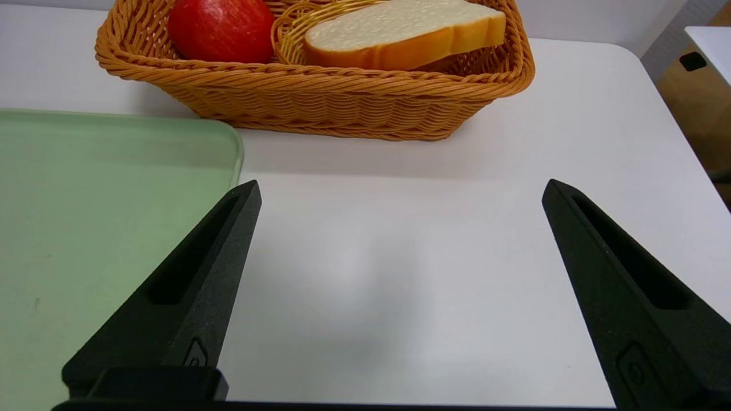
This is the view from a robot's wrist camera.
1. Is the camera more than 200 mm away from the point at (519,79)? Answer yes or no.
yes
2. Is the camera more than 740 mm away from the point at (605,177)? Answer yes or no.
no
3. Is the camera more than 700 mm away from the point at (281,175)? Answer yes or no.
no
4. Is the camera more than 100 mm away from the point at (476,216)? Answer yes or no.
yes
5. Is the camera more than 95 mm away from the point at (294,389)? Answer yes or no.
yes
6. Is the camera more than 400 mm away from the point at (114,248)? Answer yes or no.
no
